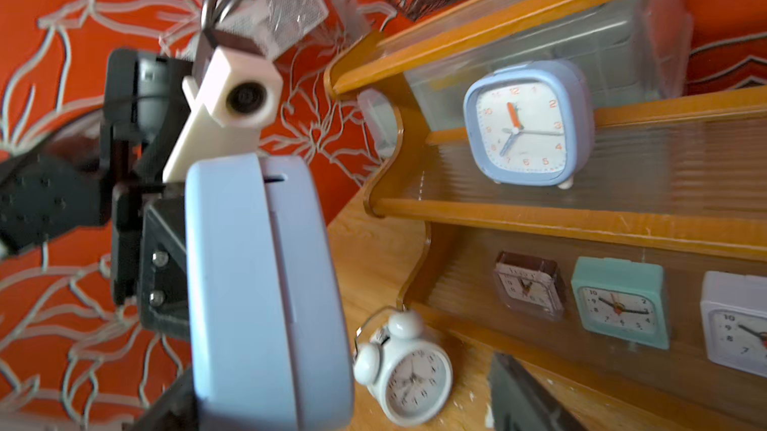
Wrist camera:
<question>I'd like to know the width of the white round clock @ 402,366. I need it in mm. Leave out the unit.</question>
<answer>78</answer>
